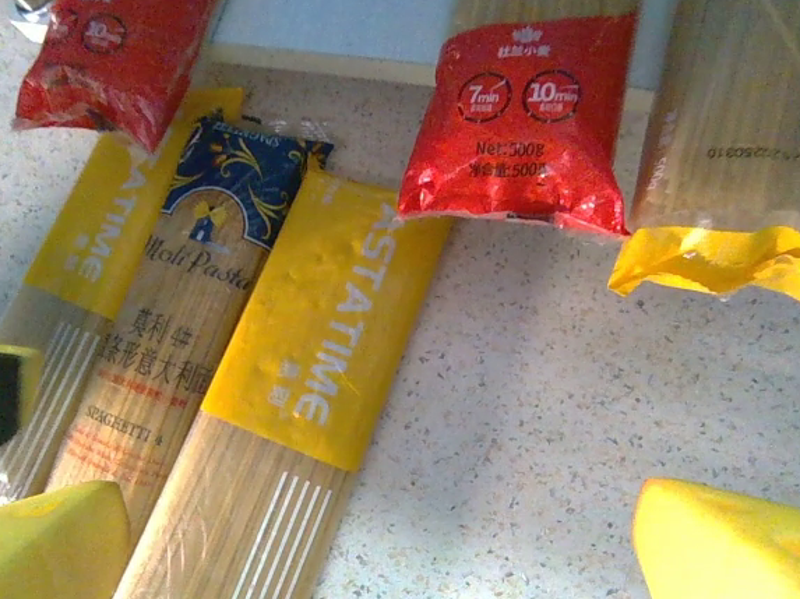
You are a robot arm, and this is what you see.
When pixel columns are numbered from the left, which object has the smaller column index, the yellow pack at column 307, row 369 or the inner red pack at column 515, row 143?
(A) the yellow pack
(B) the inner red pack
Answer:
(A)
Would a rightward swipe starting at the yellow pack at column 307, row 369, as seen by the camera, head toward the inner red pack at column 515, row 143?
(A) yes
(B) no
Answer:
(A)
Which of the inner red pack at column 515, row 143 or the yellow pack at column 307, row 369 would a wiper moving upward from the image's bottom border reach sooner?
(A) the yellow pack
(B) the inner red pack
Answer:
(A)
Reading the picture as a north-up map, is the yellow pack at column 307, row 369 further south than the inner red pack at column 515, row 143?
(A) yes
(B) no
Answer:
(A)
